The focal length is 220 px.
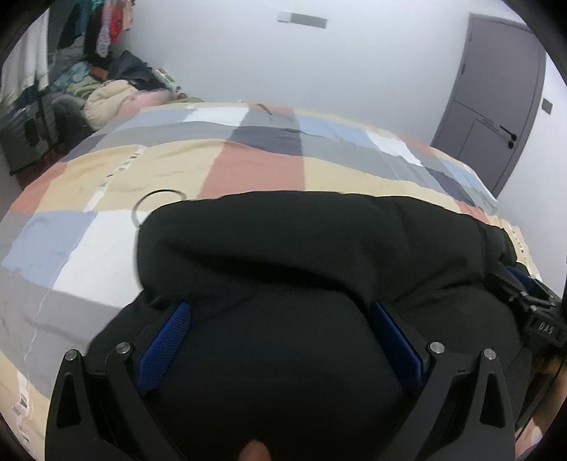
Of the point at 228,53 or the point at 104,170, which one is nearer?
the point at 104,170

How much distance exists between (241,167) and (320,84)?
1.439m

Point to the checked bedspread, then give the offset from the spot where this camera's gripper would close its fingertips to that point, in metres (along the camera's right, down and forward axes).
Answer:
[248,167], offset (-0.059, -0.170, 0.274)

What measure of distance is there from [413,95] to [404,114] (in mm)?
211

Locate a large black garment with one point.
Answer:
(301, 255)

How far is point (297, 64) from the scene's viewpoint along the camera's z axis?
1.230 metres

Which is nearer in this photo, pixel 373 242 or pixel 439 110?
pixel 373 242

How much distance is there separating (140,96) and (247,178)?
1.392 m

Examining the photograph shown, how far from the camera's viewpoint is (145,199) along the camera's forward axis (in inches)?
12.28

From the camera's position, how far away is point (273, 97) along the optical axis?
1.438m

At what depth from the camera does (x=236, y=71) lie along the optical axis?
1.267 metres

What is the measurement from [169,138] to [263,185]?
0.311 meters

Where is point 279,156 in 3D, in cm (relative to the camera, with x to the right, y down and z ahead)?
(0.1, -17.3, 44.8)

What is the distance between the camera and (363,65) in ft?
3.862

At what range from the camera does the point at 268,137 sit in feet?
1.686

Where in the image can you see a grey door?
[496,99]

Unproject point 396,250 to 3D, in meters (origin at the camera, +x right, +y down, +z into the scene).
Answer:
(0.077, 0.009, 0.129)

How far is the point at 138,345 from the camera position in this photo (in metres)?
0.064

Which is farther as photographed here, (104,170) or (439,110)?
(439,110)

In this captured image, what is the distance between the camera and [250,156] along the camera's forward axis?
0.436 m
